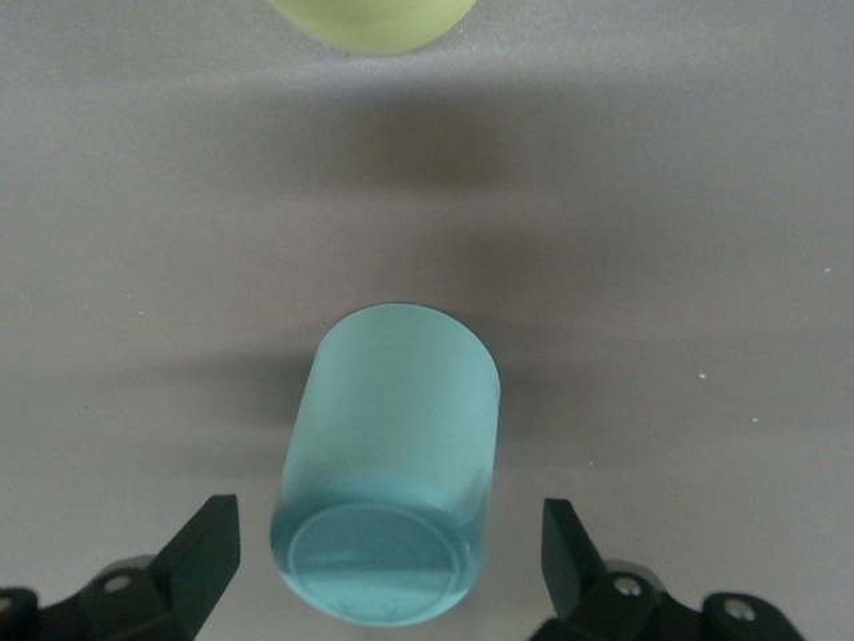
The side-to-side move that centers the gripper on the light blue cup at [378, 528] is 0.2 centimeters left.
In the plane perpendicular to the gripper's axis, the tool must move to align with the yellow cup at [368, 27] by 0.4 centimeters left and 13.4 centimeters up.
